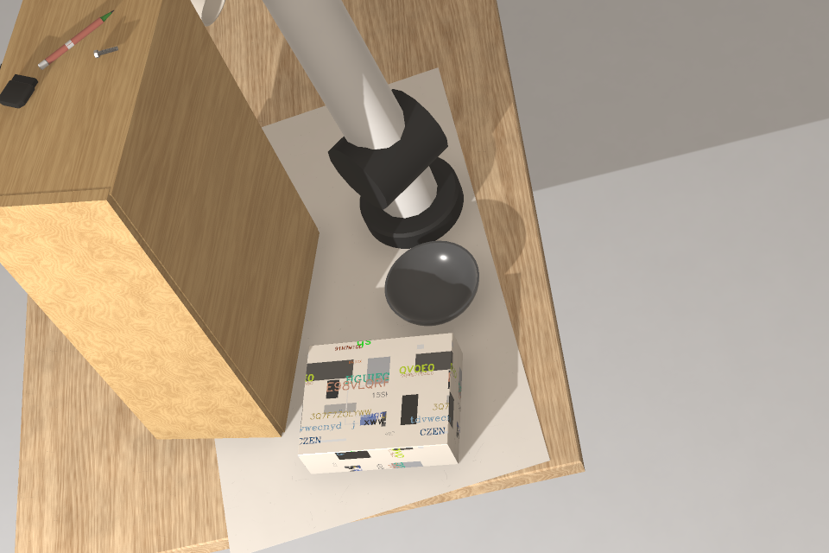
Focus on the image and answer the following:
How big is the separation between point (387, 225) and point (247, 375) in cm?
32.2

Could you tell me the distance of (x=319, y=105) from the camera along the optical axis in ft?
7.416

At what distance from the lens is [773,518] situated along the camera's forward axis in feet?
8.032

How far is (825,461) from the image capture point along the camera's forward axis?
2476mm

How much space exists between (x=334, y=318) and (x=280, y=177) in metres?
0.203

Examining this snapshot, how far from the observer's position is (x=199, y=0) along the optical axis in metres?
2.103

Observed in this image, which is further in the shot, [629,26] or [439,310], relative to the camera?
[629,26]

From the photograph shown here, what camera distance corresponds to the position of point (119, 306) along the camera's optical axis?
1721 millimetres

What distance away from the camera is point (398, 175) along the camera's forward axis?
6.428 ft

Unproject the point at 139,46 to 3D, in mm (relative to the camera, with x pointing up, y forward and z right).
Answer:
(247, 1647, -296)

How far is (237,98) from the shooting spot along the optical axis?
186.7 cm

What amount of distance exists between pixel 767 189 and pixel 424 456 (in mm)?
1175

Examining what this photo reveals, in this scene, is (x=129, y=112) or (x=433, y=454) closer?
(x=129, y=112)

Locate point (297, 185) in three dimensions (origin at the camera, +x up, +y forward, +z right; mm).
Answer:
(130, 2188, -167)

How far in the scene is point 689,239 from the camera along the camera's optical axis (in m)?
2.770

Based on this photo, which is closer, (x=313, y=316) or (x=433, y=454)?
(x=433, y=454)

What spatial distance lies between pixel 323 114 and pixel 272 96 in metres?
0.098
